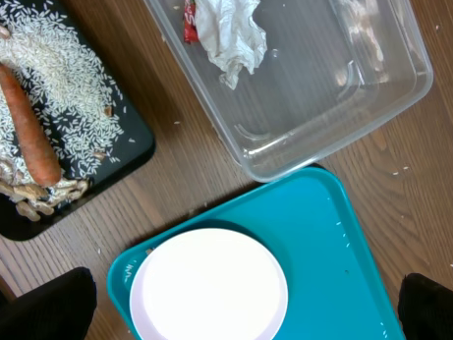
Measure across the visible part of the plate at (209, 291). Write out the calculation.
Actual span ≈ 18.1 cm
Edge pixels: (132, 288), (287, 288)
Apparent span = 287 − 132 = 155 px
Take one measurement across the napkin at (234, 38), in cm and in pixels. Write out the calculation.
Actual span ≈ 5.9 cm
Edge pixels: (203, 44), (264, 33)
Apparent span = √((264 − 203)² + (44 − 33)²) = 62 px
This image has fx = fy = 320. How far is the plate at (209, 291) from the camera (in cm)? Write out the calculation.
Depth = focal length × actual span / apparent span = 320 × 18.1 / 155 = 37.4 cm
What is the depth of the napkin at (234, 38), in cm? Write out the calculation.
Depth = focal length × actual span / apparent span = 320 × 5.9 / 62 = 30.5 cm
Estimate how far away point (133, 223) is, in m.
0.37
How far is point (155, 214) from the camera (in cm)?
36.8
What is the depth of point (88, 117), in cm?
33.1
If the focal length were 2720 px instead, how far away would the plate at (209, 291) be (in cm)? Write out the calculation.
Depth = focal length × actual span / apparent span = 2720 × 18.1 / 155 = 317.6 cm
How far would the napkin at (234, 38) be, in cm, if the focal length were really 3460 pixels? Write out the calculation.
Depth = focal length × actual span / apparent span = 3460 × 5.9 / 62 = 329.3 cm
